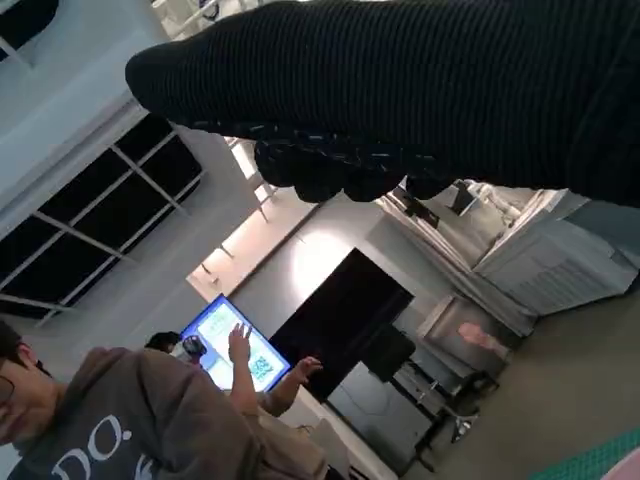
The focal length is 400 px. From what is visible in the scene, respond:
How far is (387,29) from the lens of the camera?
61mm

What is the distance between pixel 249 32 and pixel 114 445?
695 mm

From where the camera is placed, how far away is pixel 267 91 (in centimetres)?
7.1

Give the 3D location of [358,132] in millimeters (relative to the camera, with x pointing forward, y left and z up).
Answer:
(66, -7, 17)

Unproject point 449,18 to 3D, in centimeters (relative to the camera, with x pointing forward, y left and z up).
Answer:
(5.8, -1.9, 3.2)

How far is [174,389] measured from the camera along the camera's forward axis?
25.27 inches

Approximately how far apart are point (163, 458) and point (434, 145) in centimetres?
66.8

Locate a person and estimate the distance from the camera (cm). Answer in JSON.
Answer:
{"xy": [131, 421], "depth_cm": 61.0}

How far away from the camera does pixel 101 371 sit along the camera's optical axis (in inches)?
26.87

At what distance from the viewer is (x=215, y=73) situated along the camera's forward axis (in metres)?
0.075

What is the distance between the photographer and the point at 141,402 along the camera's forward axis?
2.060 feet

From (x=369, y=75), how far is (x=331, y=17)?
0.012 meters

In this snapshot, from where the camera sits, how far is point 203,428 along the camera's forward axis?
60.7cm

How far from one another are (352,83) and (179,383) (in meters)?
0.687

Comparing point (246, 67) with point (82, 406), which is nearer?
point (246, 67)

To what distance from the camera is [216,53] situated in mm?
75

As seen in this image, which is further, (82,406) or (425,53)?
(82,406)
